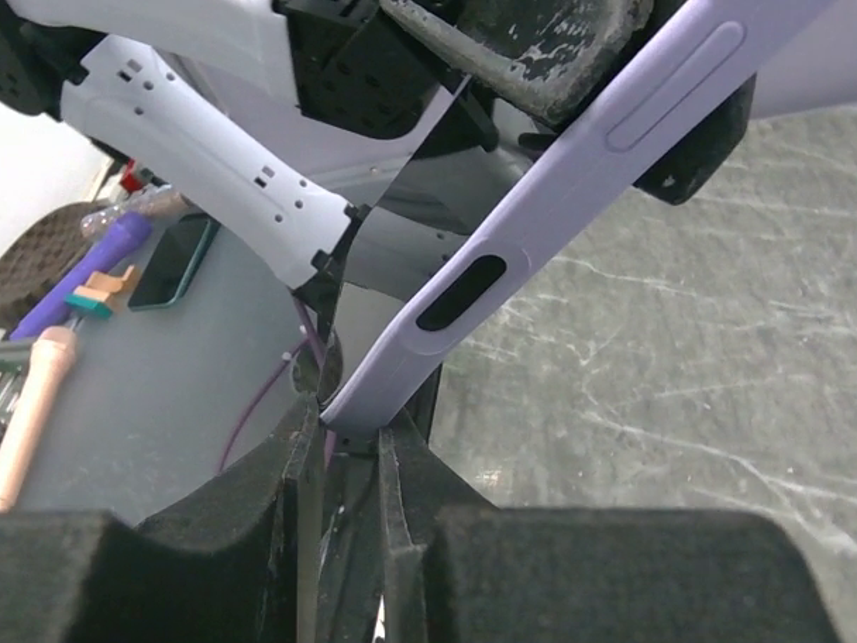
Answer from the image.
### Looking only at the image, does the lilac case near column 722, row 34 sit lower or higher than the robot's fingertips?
In the image, the lilac case near column 722, row 34 appears higher than the robot's fingertips.

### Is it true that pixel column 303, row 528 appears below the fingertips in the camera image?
Yes.

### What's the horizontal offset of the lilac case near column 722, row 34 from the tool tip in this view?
4.3 centimeters right or so.

